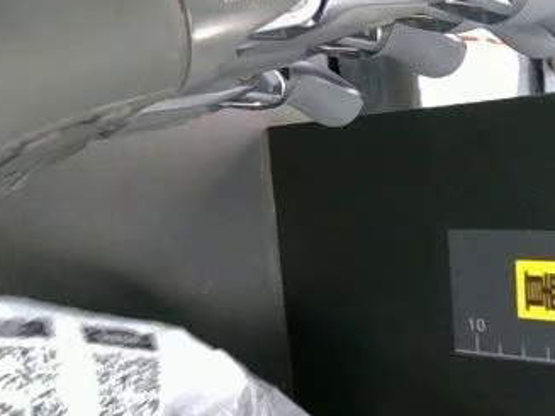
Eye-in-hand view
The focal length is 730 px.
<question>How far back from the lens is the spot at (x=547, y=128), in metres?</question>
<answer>0.212 metres</answer>
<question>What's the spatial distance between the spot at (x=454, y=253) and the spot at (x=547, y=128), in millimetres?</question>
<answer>53 millimetres</answer>
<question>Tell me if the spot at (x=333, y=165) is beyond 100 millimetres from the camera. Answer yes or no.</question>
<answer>Yes</answer>
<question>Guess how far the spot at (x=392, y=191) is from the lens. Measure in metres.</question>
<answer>0.256 metres</answer>
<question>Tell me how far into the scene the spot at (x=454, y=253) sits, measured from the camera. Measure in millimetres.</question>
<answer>239 millimetres</answer>
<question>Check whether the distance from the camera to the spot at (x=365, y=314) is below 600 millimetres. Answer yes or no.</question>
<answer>Yes</answer>
